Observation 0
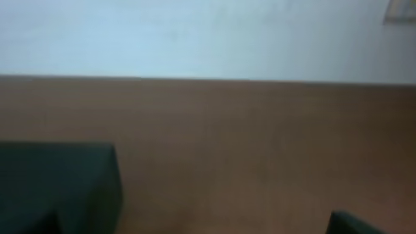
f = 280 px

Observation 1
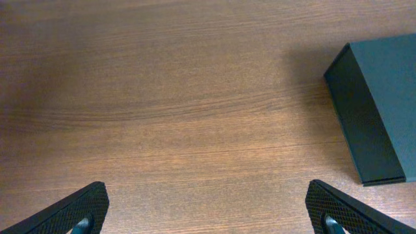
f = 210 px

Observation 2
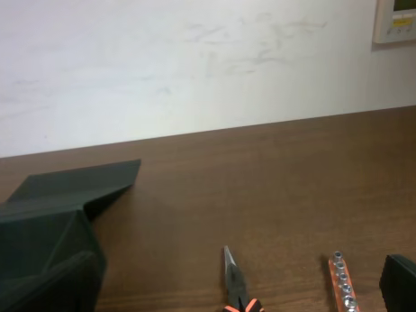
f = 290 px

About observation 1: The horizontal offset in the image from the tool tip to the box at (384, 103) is 20.9cm right.
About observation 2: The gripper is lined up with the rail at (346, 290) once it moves 9.6cm right and 14.4cm down.
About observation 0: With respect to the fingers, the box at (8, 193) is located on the left.
